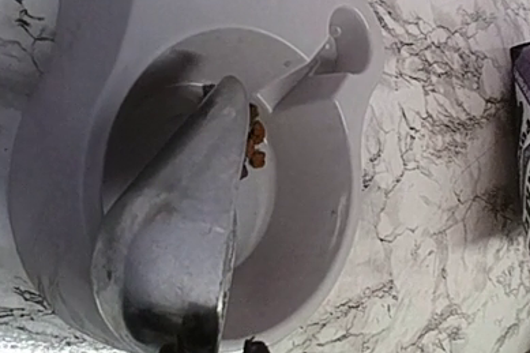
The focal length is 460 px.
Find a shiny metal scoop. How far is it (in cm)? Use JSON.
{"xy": [164, 256], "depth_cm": 10.0}
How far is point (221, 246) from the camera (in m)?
0.10
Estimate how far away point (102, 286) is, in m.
0.10
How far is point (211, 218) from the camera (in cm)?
10.6
